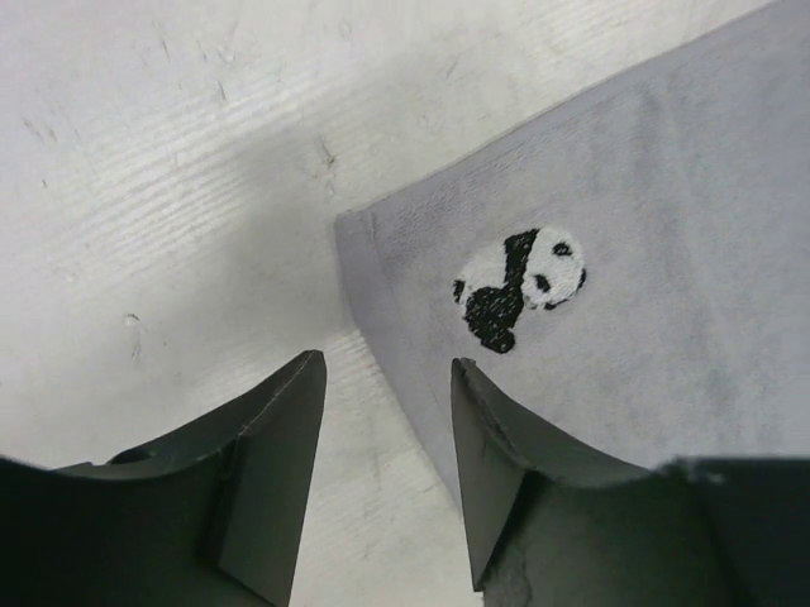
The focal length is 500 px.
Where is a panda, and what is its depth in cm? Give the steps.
Location: (533, 271)
Opposite edges: (467, 324), (570, 235)
Span in the image = sqrt((570 - 467)^2 + (324 - 235)^2) = 136 px
Real span: about 6.2 cm
Distance = focal length * real span / span in the image = 500 * 6.2 / 136 = 22.8 cm
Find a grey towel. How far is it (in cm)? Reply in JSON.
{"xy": [662, 183], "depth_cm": 23.0}
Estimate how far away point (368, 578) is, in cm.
24.4
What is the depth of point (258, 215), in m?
0.190
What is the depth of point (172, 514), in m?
0.056
